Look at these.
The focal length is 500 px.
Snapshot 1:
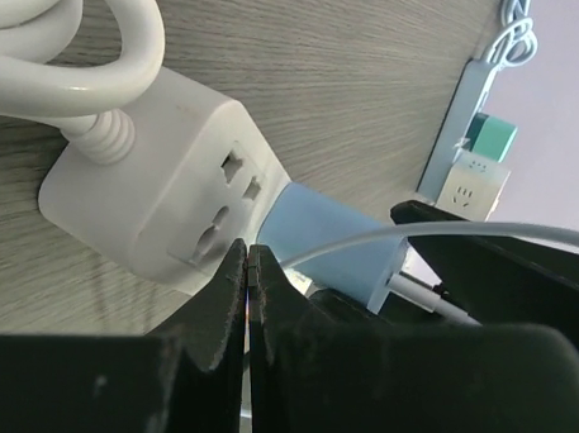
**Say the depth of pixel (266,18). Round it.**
~17cm

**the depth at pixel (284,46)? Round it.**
~18cm

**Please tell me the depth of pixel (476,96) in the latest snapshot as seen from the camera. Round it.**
~53cm

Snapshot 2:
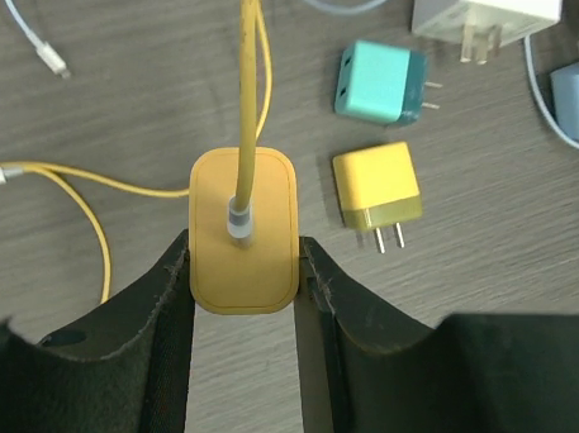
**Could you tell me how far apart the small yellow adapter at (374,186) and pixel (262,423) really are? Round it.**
~15cm

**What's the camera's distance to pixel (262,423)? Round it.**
~30cm

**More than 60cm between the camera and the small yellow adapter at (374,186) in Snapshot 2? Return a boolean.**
false

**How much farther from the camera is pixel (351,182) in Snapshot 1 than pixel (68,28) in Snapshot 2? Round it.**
10cm

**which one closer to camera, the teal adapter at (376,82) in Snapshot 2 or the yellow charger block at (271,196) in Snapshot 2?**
the yellow charger block

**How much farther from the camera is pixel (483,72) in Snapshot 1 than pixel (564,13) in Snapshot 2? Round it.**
19cm

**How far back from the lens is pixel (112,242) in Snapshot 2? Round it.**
~27cm

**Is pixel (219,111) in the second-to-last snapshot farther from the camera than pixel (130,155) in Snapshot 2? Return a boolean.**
false

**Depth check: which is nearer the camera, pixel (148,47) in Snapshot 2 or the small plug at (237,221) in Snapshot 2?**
the small plug at (237,221) in Snapshot 2

